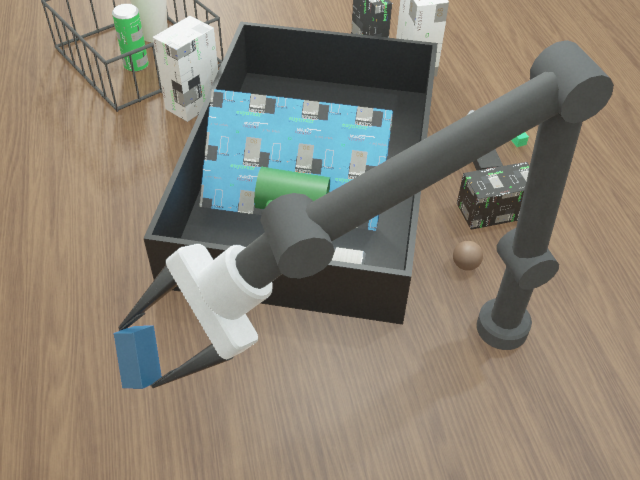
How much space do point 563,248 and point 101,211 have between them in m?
0.805

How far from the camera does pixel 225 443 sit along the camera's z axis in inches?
39.25

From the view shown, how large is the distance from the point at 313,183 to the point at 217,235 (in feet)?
0.677

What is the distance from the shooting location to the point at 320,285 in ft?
3.591

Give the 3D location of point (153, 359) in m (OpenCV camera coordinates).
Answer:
(-0.200, 0.143, 0.874)

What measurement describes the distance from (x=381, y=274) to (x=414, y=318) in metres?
0.130

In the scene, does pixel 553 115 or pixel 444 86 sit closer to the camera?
pixel 553 115

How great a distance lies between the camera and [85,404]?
103.3 cm

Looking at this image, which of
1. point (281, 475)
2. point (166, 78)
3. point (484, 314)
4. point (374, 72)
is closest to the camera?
point (281, 475)

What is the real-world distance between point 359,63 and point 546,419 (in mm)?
807

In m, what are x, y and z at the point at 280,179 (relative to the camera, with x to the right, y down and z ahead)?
(-0.063, -0.096, 1.157)

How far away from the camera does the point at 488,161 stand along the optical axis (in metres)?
1.355

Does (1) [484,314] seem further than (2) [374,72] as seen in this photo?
No

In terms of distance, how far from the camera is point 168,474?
966 mm

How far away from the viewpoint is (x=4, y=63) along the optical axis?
1571 mm

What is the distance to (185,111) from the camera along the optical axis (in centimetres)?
143.1

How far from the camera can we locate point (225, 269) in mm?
758

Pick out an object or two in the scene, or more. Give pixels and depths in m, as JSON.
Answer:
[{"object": "block", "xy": [137, 357], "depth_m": 0.850}, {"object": "box", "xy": [186, 66], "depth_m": 1.367}]
